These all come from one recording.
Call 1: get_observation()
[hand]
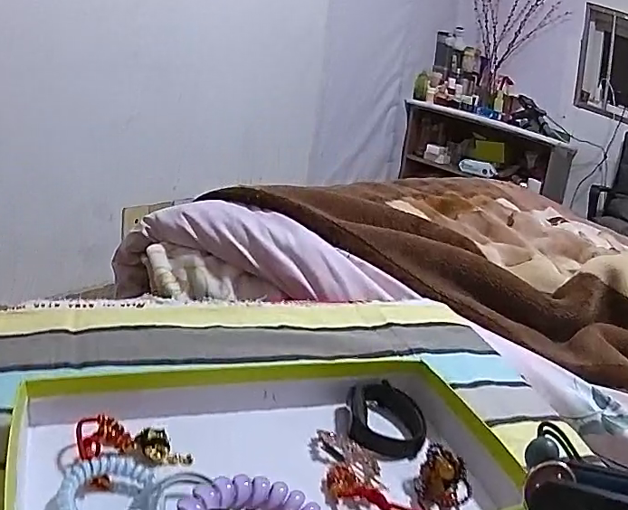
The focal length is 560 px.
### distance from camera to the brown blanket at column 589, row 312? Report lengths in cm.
Approximately 75 cm

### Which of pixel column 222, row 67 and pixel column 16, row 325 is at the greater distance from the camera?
Pixel column 222, row 67

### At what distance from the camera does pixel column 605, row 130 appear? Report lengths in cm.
Approximately 238 cm

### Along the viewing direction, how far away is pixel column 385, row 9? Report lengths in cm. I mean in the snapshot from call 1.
Approximately 220 cm

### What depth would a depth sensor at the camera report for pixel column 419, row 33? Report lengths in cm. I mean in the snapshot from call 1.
Approximately 245 cm

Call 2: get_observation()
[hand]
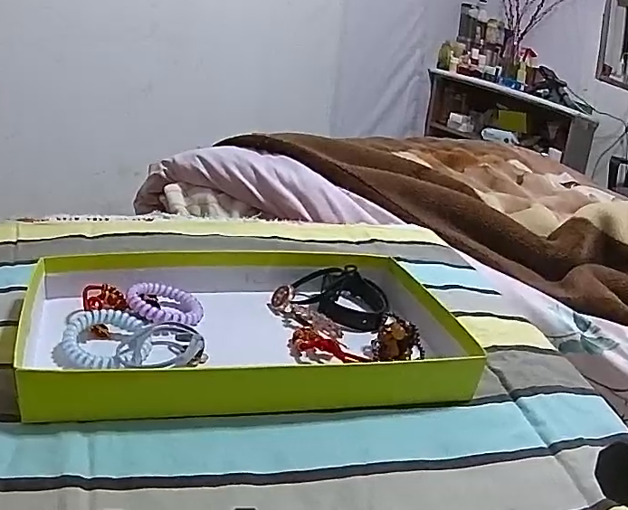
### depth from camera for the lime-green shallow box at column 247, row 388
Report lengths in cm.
Approximately 28 cm

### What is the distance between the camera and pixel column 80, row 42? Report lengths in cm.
Approximately 127 cm

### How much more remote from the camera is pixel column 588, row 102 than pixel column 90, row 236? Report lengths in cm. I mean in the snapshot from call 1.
Approximately 100 cm

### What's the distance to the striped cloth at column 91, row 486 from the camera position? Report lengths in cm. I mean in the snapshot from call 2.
Approximately 22 cm

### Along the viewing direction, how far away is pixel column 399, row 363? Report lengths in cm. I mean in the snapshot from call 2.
Approximately 31 cm

